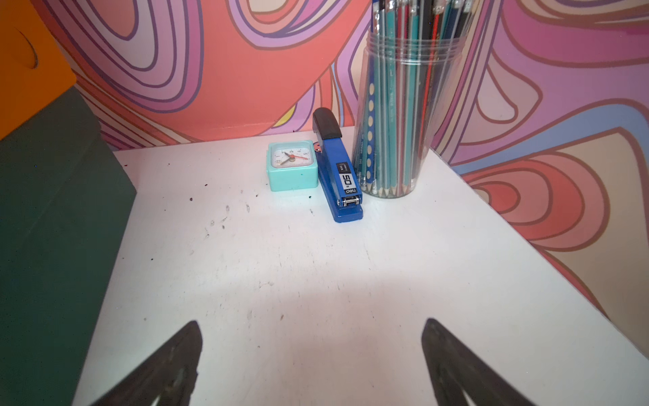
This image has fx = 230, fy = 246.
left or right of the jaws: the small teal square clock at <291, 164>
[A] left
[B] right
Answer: A
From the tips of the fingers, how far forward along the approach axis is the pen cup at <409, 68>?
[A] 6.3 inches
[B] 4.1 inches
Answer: A
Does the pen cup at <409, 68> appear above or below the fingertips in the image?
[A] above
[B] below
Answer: A
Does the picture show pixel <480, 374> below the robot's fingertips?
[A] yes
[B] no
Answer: A
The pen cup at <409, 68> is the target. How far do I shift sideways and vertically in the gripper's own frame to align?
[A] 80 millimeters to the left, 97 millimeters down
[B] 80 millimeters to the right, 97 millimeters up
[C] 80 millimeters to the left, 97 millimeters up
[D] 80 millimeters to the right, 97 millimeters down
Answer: B
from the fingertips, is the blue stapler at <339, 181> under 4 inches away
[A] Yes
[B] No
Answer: B
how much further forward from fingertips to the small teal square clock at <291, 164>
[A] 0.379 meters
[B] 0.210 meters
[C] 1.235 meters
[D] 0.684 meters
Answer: B
